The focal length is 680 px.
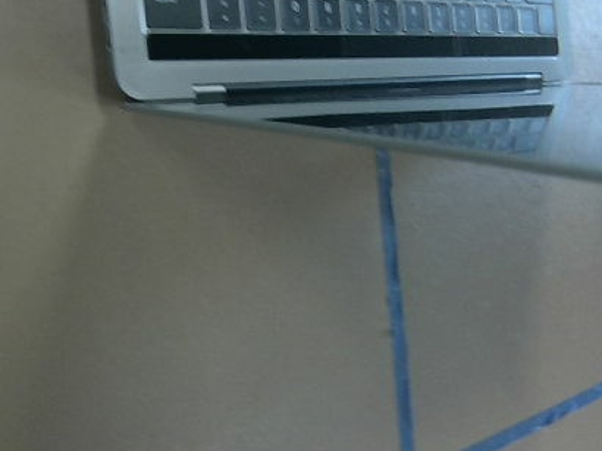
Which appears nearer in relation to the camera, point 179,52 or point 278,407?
point 179,52

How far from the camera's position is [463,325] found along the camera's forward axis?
15.57 inches

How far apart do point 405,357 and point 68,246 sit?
19.3 centimetres

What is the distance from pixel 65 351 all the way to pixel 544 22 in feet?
1.102

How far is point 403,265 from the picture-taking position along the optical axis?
36.6 cm

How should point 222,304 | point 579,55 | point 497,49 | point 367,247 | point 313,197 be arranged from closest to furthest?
point 222,304 < point 313,197 < point 367,247 < point 497,49 < point 579,55

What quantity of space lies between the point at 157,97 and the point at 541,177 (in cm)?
26.7

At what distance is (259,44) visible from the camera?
29.7cm

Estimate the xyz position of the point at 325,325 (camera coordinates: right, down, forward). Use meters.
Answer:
(0.011, 0.048, 0.334)

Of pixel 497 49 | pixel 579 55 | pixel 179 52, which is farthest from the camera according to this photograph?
pixel 579 55

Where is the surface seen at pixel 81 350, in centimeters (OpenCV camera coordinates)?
(-8.5, 4.8, 25.9)

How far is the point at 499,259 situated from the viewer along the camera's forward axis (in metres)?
0.414

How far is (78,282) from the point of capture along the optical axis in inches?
10.15

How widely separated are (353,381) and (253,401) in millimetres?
59

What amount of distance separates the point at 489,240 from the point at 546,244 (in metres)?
0.055

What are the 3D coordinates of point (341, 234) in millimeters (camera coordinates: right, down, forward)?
(20, 4, 339)

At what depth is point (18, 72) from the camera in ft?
0.793

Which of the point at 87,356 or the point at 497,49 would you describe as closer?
the point at 87,356

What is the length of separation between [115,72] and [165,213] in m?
0.061

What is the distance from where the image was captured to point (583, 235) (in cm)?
46.6

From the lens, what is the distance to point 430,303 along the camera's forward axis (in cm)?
37.9

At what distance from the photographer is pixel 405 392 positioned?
1.209 ft
